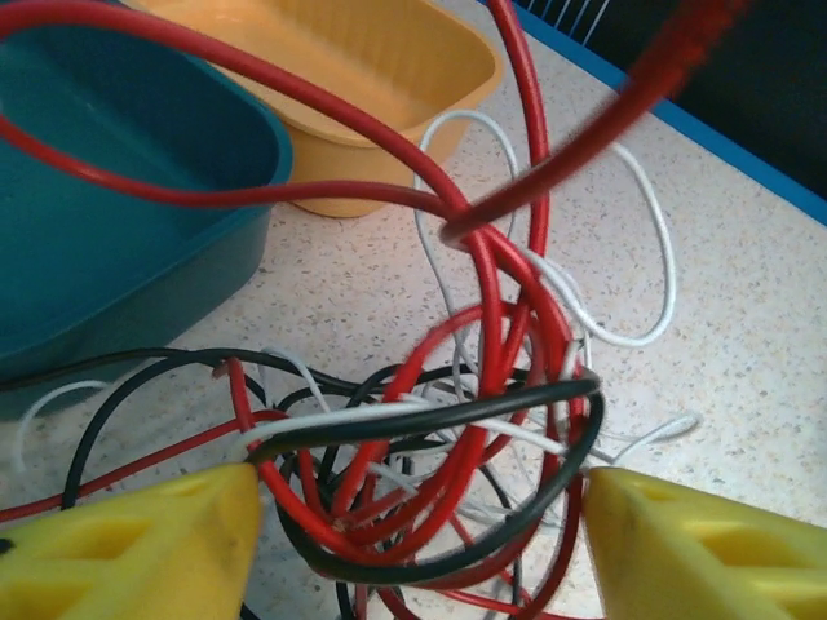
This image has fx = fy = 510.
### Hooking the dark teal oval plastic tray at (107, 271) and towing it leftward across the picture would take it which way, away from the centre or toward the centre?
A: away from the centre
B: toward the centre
A

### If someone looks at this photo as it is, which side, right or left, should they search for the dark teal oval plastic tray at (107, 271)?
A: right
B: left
B

